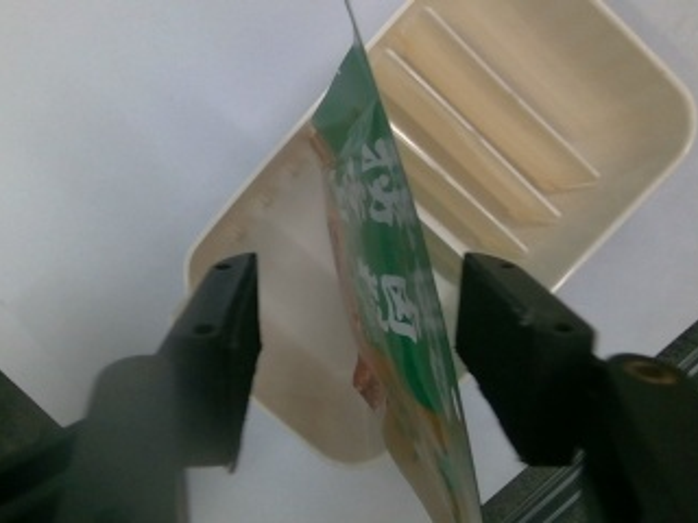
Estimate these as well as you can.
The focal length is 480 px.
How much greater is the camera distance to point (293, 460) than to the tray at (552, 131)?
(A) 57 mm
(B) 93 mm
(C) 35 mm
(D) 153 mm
(A) 57 mm
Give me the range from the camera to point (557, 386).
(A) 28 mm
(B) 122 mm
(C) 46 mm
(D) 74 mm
(D) 74 mm
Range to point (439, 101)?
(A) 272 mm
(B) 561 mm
(A) 272 mm
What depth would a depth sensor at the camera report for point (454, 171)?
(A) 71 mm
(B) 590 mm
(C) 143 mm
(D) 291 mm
(D) 291 mm
